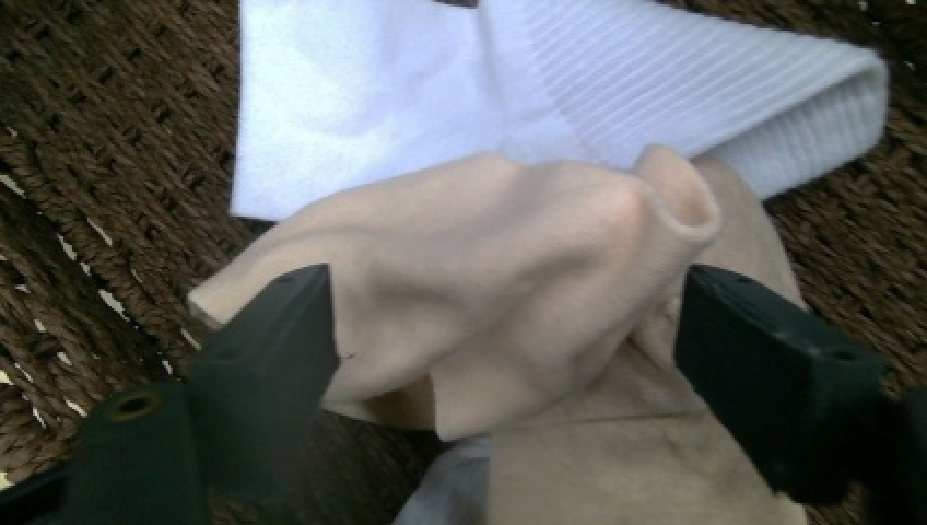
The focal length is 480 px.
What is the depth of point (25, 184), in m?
0.164
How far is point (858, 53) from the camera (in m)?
0.118
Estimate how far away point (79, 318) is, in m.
0.131
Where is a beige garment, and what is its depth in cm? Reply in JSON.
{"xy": [503, 261], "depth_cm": 9.8}
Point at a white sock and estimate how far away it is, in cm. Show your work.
Location: (394, 86)
Opposite edges: (241, 109), (884, 109)
Size in the image = 884 - 241 = 643 px
Real size ~ 18.7 cm
Distance = focal length * real size / size in the image = 480 * 18.7 / 643 = 14.0 cm
